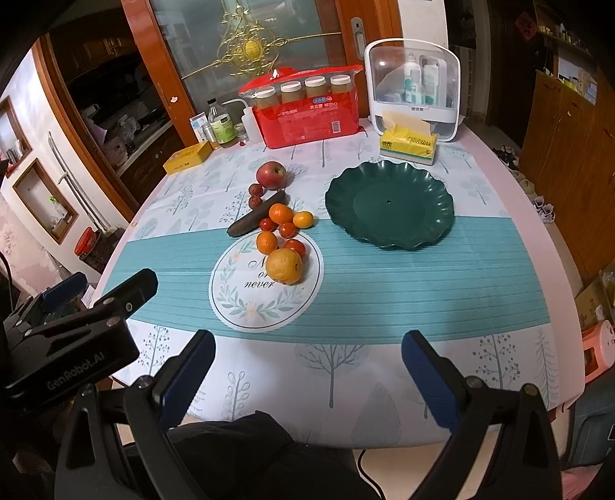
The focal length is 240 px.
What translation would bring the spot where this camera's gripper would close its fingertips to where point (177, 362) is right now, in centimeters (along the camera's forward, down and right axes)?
(-4.8, 0.5, -5.6)

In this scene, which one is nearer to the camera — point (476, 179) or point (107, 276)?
point (476, 179)

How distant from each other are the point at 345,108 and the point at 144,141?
5.380ft

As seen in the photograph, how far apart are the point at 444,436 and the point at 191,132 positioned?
1.159 metres

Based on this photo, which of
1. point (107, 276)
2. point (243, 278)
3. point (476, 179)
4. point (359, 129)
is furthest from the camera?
point (359, 129)

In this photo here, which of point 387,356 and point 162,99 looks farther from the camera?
point 162,99

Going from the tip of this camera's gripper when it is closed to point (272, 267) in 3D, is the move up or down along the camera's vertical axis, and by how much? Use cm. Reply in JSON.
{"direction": "up", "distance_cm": 3.2}

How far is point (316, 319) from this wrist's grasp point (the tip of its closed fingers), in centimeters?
19.6

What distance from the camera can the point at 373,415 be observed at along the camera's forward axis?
0.759 feet

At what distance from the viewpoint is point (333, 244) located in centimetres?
39.0

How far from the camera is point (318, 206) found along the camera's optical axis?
451 millimetres

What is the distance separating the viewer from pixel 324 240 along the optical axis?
398mm

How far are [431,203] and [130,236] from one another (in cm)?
79.3

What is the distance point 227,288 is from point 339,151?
1.454 ft

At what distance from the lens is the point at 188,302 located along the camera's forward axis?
381mm

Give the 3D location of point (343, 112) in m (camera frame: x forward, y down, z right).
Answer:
(0.541, -0.417, 0.095)

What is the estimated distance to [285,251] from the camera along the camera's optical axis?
1.120 feet

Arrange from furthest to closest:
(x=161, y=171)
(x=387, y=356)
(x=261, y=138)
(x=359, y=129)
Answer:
(x=161, y=171) → (x=261, y=138) → (x=359, y=129) → (x=387, y=356)

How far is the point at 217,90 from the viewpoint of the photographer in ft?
2.105

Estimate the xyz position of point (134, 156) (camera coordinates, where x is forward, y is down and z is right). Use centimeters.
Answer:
(118.1, -76.0, -121.6)

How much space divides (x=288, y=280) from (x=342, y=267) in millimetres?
87

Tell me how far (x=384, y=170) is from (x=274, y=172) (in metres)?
0.235

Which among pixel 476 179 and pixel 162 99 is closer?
pixel 476 179

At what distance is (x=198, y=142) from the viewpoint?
2.663ft

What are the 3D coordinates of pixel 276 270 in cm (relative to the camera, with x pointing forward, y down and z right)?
(33.4, 0.9, -4.5)

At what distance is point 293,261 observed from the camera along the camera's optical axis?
33.7cm

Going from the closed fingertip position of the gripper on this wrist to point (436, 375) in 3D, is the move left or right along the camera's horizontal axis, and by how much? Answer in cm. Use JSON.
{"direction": "right", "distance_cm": 5.0}
